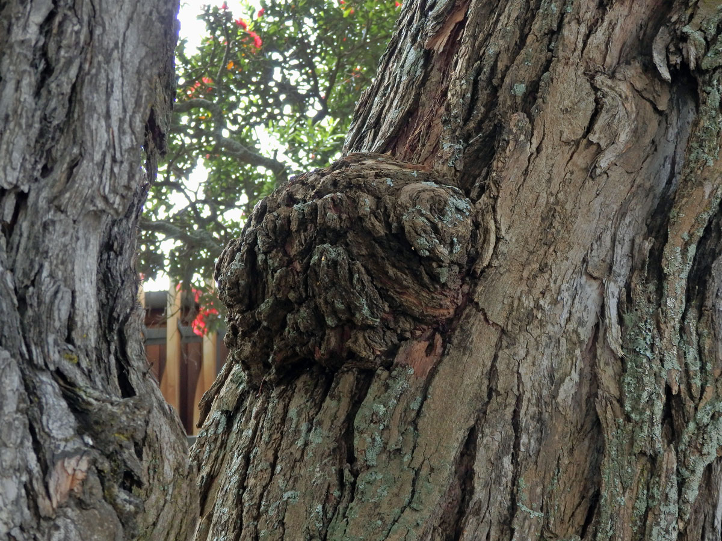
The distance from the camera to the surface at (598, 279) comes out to one hundred eighteen centimetres.
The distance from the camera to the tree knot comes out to one hundred fifteen centimetres.
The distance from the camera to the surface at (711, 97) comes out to one hundred twenty centimetres.
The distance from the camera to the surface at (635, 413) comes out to one hundred fifteen centimetres.
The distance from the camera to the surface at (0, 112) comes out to ninety-eight centimetres.
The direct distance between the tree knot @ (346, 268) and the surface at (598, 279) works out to thirty centimetres.
